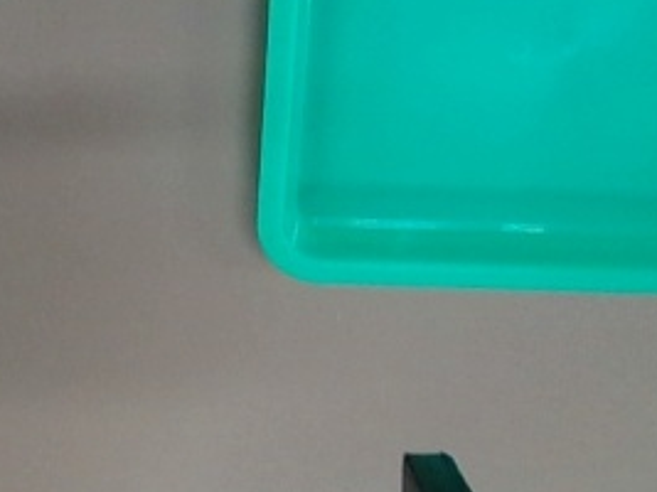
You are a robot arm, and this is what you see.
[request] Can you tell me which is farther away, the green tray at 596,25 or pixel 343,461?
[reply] pixel 343,461
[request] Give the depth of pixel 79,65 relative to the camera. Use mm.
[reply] 493 mm
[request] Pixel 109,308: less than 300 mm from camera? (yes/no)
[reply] no
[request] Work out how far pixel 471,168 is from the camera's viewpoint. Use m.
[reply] 0.547 m
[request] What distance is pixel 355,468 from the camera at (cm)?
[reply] 63.0 cm
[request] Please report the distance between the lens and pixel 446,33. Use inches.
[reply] 20.1 in
